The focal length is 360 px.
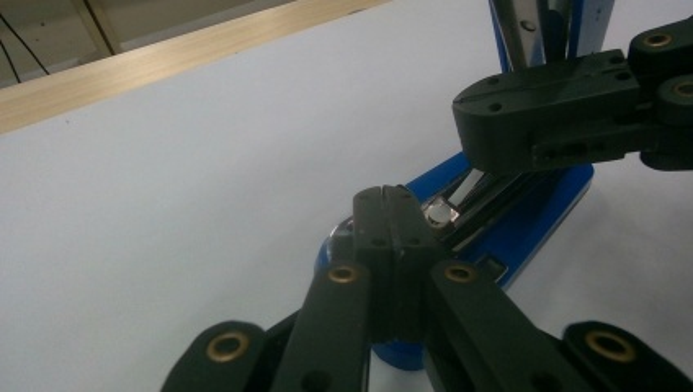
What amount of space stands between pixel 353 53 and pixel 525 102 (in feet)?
0.62

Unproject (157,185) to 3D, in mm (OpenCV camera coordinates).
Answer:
(-89, -5, 166)

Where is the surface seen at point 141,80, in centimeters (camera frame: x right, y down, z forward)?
(-15.3, -8.6, 26.3)

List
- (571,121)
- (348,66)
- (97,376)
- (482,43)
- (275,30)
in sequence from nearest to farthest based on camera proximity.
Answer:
1. (571,121)
2. (97,376)
3. (348,66)
4. (482,43)
5. (275,30)

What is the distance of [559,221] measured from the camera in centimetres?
15.1

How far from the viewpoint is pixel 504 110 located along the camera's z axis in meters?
0.09

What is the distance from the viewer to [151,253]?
0.14 m

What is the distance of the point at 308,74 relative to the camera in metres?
0.23

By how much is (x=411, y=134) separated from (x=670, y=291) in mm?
128

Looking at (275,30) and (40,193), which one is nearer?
(40,193)

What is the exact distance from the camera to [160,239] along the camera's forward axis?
0.15 meters

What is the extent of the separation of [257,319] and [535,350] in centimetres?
10.0

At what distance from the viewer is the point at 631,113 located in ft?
0.26

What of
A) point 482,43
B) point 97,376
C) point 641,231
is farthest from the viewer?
point 482,43

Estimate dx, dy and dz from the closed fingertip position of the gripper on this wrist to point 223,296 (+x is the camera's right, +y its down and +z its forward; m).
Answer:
(-0.055, 0.030, 0.018)

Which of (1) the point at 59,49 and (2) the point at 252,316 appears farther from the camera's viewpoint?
(1) the point at 59,49

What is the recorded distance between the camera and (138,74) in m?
0.27

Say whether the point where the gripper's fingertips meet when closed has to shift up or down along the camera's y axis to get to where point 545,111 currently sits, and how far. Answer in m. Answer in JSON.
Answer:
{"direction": "up", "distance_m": 0.027}

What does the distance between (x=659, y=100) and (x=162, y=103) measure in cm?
22.3

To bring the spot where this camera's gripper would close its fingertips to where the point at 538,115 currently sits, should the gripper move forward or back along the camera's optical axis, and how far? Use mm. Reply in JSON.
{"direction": "back", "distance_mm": 29}

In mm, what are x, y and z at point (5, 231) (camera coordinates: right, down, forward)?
(-143, 15, 148)

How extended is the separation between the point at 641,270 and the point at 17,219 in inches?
10.28

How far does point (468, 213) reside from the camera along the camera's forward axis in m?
0.11

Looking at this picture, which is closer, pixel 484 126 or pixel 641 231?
pixel 484 126

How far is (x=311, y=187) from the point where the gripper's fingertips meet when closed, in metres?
0.06

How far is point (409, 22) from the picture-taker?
286 millimetres

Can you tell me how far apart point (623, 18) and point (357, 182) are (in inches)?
11.77
